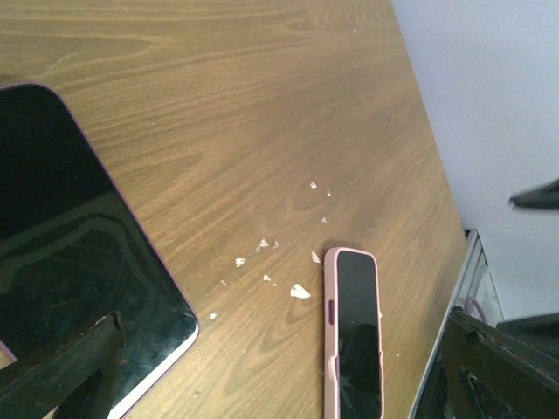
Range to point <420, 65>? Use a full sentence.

The camera sees point <420, 65> at a depth of 56.4 cm.

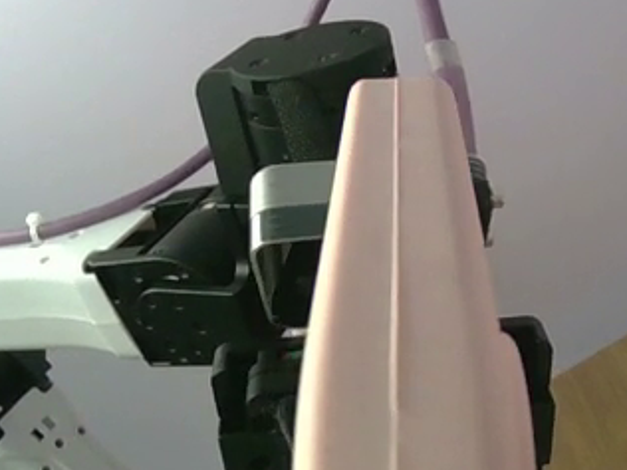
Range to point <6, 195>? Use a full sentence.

The camera sees point <6, 195> at a depth of 79.9 cm.

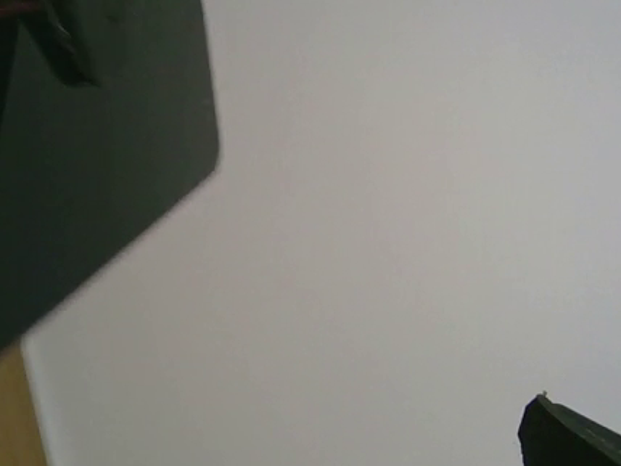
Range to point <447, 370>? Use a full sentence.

The camera sees point <447, 370> at a depth of 51.9 cm.

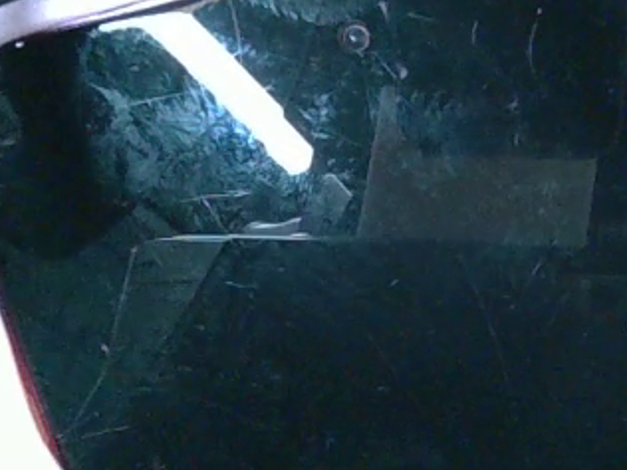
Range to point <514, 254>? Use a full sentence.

The camera sees point <514, 254> at a depth of 7.0 cm.

